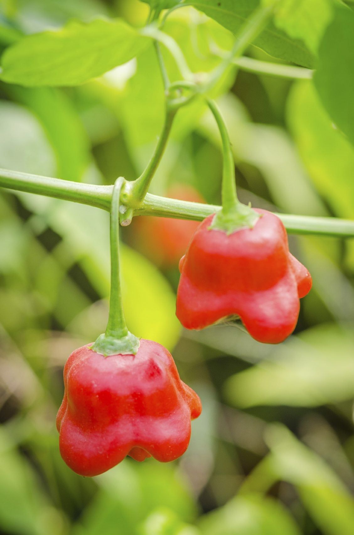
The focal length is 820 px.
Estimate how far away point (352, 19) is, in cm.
22.8
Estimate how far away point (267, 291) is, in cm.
23.6
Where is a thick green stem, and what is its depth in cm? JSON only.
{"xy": [227, 162], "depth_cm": 23.9}
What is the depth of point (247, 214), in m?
0.239
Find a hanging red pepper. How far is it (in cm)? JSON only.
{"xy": [123, 392], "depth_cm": 23.9}
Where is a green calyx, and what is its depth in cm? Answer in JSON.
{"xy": [116, 345], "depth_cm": 24.5}
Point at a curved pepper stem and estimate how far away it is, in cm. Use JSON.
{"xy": [117, 314], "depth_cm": 25.3}
